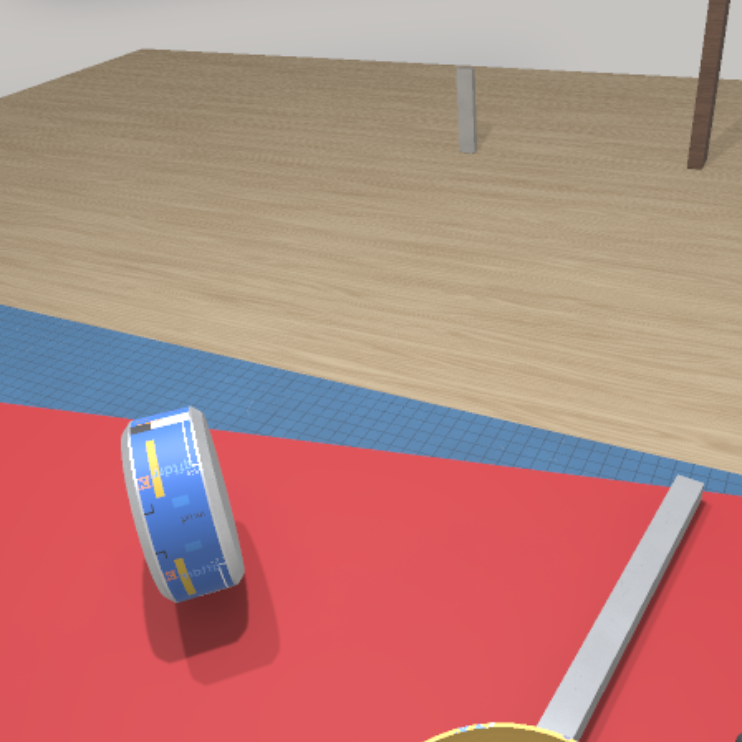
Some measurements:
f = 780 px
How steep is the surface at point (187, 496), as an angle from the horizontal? approx. 46°
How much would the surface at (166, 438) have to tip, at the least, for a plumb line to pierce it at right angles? approx. 7°
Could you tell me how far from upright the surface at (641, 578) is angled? approx. 89°
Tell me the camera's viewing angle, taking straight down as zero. approx. 56°
